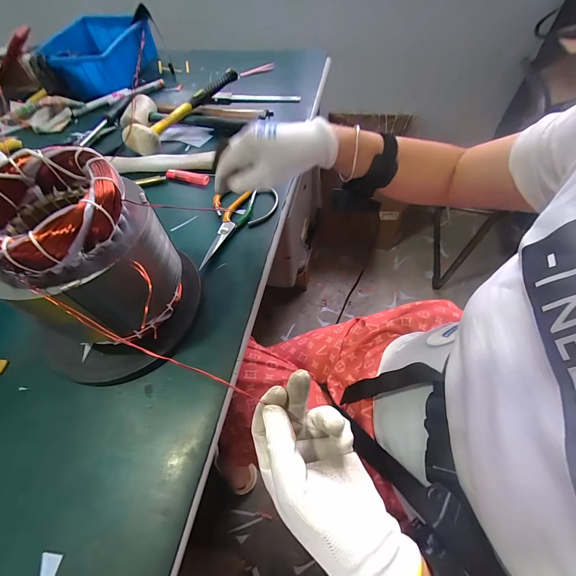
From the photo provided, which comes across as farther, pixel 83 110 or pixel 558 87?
pixel 558 87

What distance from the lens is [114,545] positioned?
24.1cm

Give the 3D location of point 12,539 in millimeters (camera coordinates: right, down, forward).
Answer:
(-236, 215, 244)

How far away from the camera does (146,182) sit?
49.3 centimetres

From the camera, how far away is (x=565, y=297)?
0.18m

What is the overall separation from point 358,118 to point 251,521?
1.58 metres

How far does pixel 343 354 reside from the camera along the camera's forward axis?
0.48 m

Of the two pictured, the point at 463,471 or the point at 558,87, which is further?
the point at 558,87

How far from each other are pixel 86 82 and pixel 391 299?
122.9 cm

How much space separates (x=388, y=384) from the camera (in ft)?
1.17

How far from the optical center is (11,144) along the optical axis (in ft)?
1.90

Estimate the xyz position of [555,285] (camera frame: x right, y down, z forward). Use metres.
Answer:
(0.179, -0.002, 0.191)

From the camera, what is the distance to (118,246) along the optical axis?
0.25 metres

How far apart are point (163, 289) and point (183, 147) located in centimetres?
40.2

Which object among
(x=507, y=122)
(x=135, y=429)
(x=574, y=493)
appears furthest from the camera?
(x=507, y=122)

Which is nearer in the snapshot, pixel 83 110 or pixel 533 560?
pixel 533 560

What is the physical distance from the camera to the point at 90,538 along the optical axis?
0.800 ft

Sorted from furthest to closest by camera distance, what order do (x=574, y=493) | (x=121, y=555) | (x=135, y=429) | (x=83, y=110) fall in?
(x=83, y=110) → (x=135, y=429) → (x=121, y=555) → (x=574, y=493)

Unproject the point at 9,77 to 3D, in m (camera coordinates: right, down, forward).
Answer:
(-0.748, -0.565, 0.753)

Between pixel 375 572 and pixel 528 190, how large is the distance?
0.35m

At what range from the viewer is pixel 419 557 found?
0.677 feet

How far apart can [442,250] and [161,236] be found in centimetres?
137.0

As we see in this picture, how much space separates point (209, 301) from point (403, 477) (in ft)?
1.00
